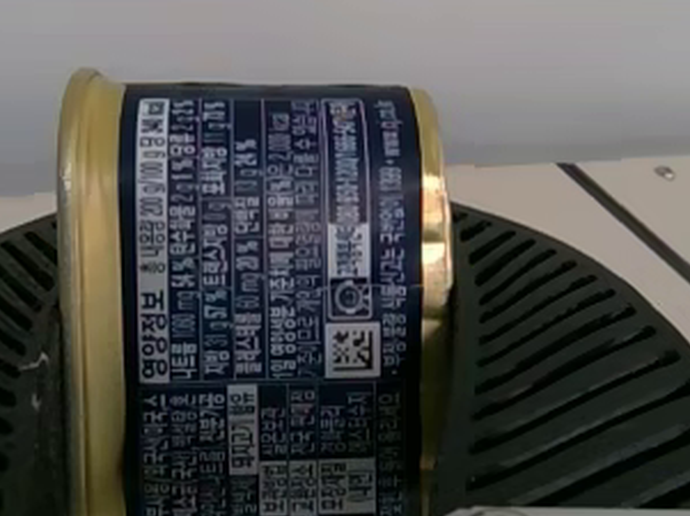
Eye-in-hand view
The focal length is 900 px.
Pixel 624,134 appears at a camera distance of 62cm.
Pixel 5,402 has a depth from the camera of 9cm.
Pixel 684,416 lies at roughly 9cm from the camera.
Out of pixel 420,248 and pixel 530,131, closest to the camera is pixel 420,248.
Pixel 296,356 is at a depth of 11cm.
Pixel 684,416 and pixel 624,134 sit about 56cm from each other.
